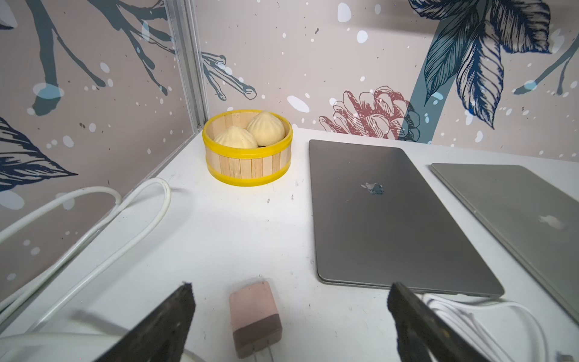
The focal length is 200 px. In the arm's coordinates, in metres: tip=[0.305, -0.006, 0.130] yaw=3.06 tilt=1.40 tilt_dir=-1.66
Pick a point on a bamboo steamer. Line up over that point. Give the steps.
Bamboo steamer: at (248, 166)
Going straight down, the gripper lands: below the picture
Gap right in the picture ~ -0.060 m
Gap up in the picture ~ 0.223 m
Picture right, in the arm's axes = (cos(yaw), sin(yaw)) = (cos(3.06), sin(3.06)) = (-0.997, 0.082)
Picture up, in the arm's axes = (-sin(yaw), cos(yaw)) = (-0.082, -0.997)
Move = gap right * picture right + gap up * picture up = -0.060 * (-0.997, 0.082) + 0.223 * (-0.082, -0.997) = (0.042, -0.227) m
Goal = tip + move = (0.305, -0.006) + (0.042, -0.227) = (0.347, -0.233) m
Length of the move = sqrt(0.042**2 + (-0.227)**2) = 0.231 m
Lined up before moving (within 0.02 m)? 0.231 >= 0.02, so no
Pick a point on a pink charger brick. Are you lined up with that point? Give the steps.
Pink charger brick: at (253, 316)
Going straight down, the gripper lands: below the picture
Gap right in the picture ~ -0.025 m
Gap up in the picture ~ 0.029 m
Picture right, in the arm's axes = (cos(yaw), sin(yaw)) = (cos(3.06), sin(3.06)) = (-0.997, 0.082)
Picture up, in the arm's axes = (-sin(yaw), cos(yaw)) = (-0.082, -0.997)
Move = gap right * picture right + gap up * picture up = -0.025 * (-0.997, 0.082) + 0.029 * (-0.082, -0.997) = (0.023, -0.031) m
Goal = tip + move = (0.305, -0.006) + (0.023, -0.031) = (0.328, -0.037) m
Length of the move = sqrt(0.023**2 + (-0.031)**2) = 0.039 m
Lined up (within 0.02 m)? 0.039 >= 0.02, so no
